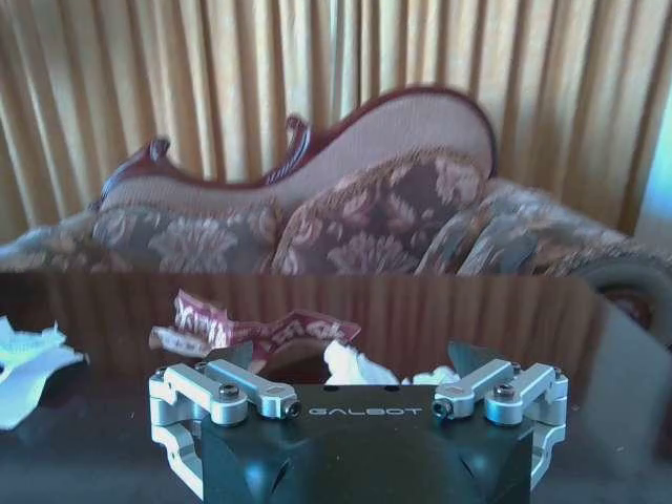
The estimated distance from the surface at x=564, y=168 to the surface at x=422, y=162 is 120.6 centimetres.
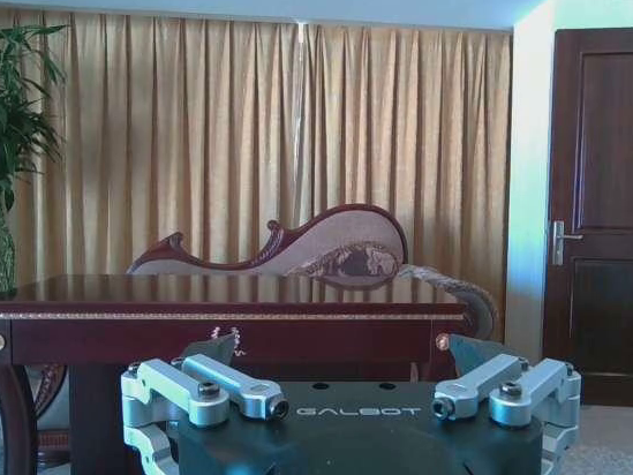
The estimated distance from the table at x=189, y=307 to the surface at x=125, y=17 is 279.9 centimetres.
